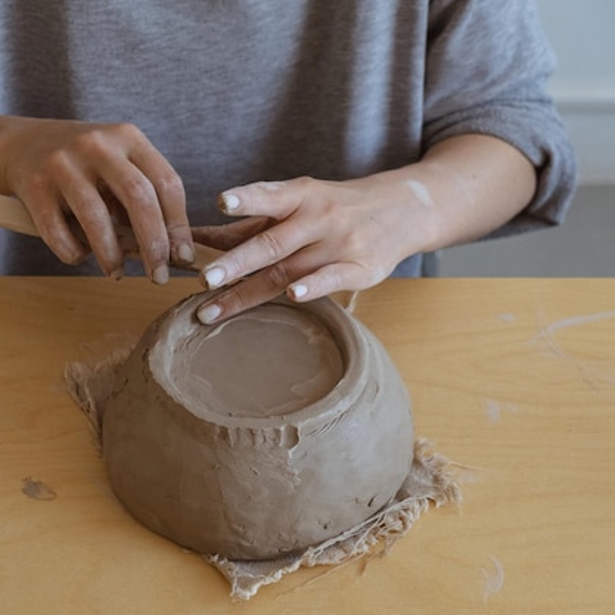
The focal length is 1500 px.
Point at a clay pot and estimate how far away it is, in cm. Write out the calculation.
Position in the image: (258, 429)
Endpoints: (105, 441), (409, 415)
Size in pixels = √((409 - 105)² + (441 - 415)²) = 305 px
True size ≈ 20.5 cm
Depth = focal length × true size / size in pixels = 1500 × 20.5 / 305 = 100.8 cm
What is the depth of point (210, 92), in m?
1.290
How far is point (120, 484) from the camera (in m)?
1.035
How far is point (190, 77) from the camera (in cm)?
128.0
